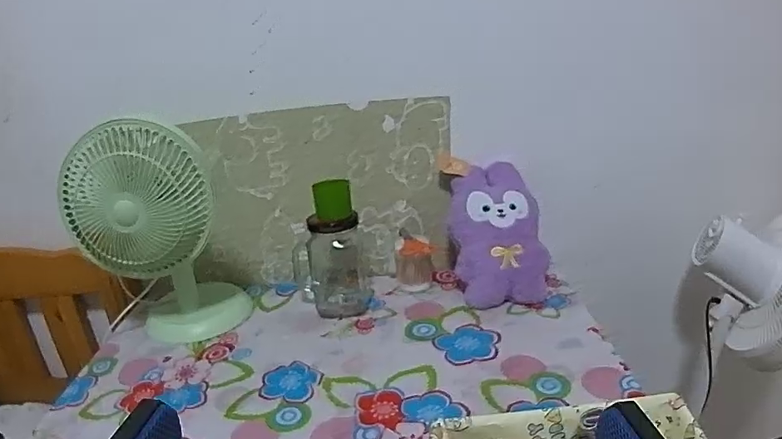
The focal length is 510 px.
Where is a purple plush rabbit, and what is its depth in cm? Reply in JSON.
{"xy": [495, 210], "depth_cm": 72.0}
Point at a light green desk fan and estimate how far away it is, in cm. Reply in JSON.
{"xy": [134, 184], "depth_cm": 55.7}
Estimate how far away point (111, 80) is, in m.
0.718
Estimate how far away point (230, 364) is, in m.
0.627
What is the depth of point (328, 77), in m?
0.737
